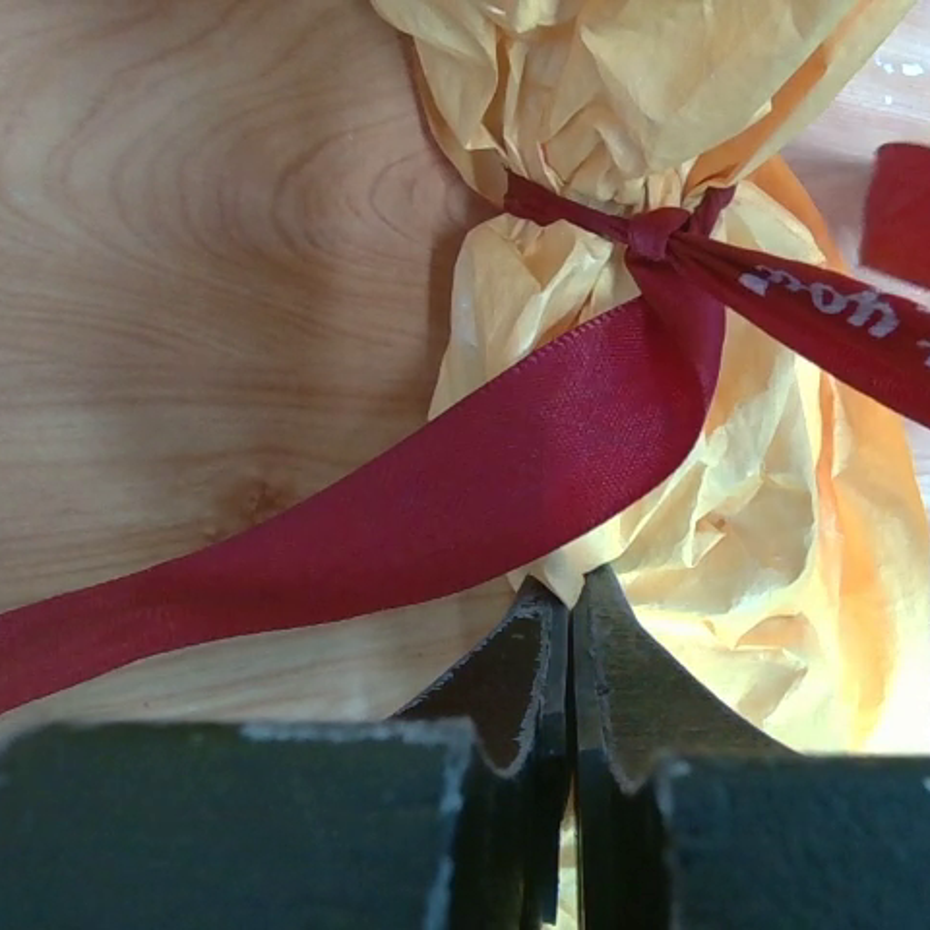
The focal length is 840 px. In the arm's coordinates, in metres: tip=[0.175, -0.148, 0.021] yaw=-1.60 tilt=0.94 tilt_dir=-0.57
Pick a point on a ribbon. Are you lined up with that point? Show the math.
Ribbon: pixel (557, 415)
Going straight down, the gripper lands at: (515, 551)
Error right in the image ≈ -0.017 m, after correcting for the viewing angle (in raw pixels, the point is right of the landing spot)
Error up in the image ≈ 0.030 m
Image right, in the arm's axes = (cos(yaw), sin(yaw)) = (cos(-1.60), sin(-1.60)) = (-0.029, -1.000)
Image up, in the arm's axes = (-sin(yaw), cos(yaw)) = (1.000, -0.029)
Move = error right * image right + error up * image up = -0.017 * (-0.029, -1.000) + 0.030 * (1.000, -0.029) = (0.030, 0.016) m
Goal = tip + move = (0.175, -0.148) + (0.030, 0.016) = (0.205, -0.132) m
Distance to move = sqrt(0.030^2 + 0.016^2) = 0.034 m
Lined up (within 0.02 m)? 0.034 >= 0.02, so no
